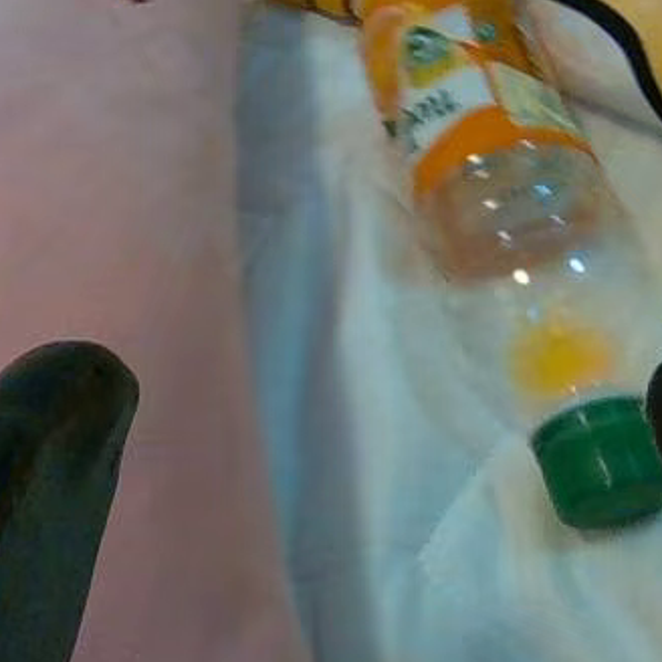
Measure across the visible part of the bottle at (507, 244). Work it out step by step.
True span: about 5.1 cm
Edge pixels: (445, 275), (612, 194)
Span in pixels = sqrt((612 - 445)^2 + (275 - 194)^2) = 186 px
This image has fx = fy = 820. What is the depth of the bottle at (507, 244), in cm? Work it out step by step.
Depth = focal length * true span / span in pixels = 820 * 5.1 / 186 = 22.5 cm
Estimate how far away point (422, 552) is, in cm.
19.6
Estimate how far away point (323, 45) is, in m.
0.34
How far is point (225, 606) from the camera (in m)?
0.15
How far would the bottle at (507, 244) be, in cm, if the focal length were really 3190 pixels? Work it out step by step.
Depth = focal length * true span / span in pixels = 3190 * 5.1 / 186 = 87.5 cm
